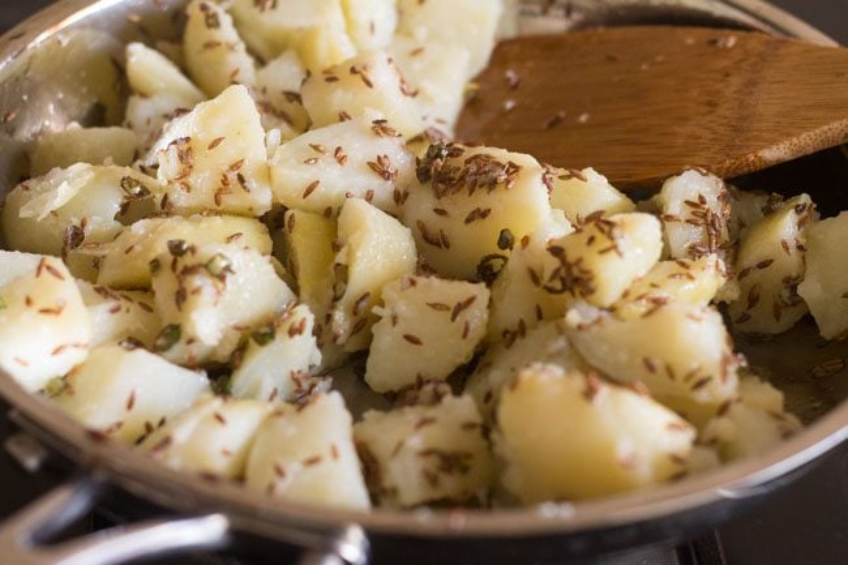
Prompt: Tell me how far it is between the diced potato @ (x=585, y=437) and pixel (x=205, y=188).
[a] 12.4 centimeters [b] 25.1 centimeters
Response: a

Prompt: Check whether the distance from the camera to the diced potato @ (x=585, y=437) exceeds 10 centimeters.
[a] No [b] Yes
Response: b

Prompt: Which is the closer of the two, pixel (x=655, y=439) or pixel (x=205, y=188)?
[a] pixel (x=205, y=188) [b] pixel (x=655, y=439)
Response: b

